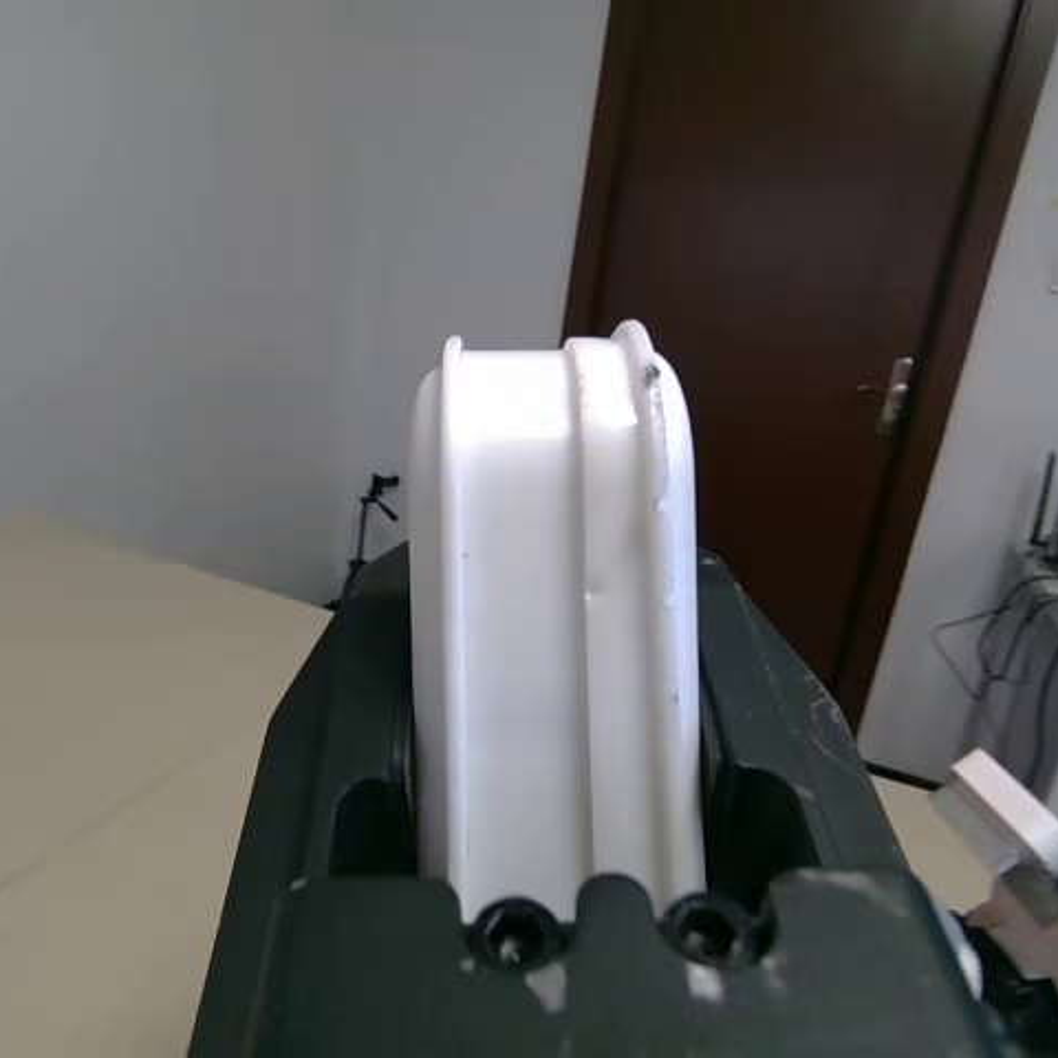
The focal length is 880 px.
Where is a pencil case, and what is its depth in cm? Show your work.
Position in the image: (556, 640)
Edges: (413, 625), (695, 616)
Size in pixels = √((695 − 413)² + (625 − 616)²) = 282 px
Real size ≈ 2.7 cm
Distance from the camera = focal length × real size / size in pixels = 880 × 2.7 / 282 = 8.4 cm
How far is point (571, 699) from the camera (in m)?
0.082
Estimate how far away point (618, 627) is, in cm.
8.2
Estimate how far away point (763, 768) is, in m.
0.075
